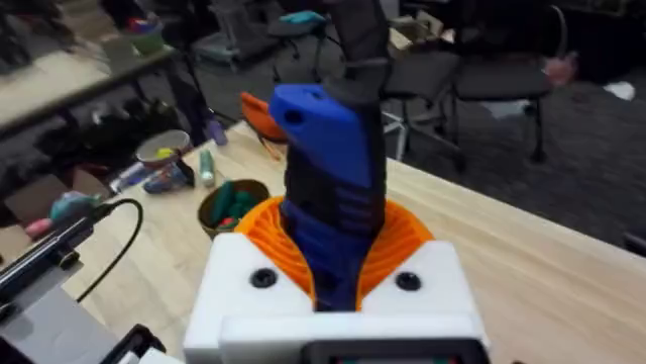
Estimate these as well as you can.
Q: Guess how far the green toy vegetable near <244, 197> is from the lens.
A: Around 71.9 cm
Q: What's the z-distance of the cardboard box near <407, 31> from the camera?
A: Around 348.3 cm
